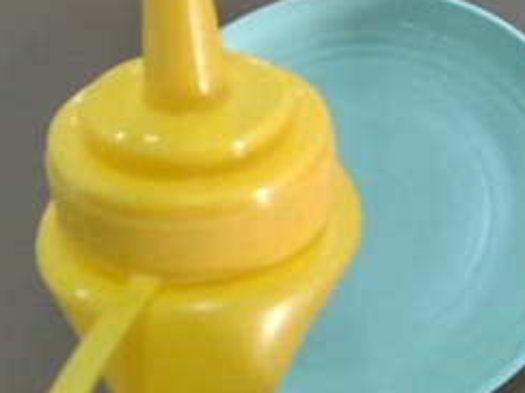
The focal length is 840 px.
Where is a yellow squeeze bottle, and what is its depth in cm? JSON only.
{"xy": [199, 182], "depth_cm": 10.8}
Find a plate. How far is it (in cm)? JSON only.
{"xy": [469, 152], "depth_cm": 34.1}
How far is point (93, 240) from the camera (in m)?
0.111
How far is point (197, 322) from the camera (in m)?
0.110
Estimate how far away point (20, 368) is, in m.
0.348
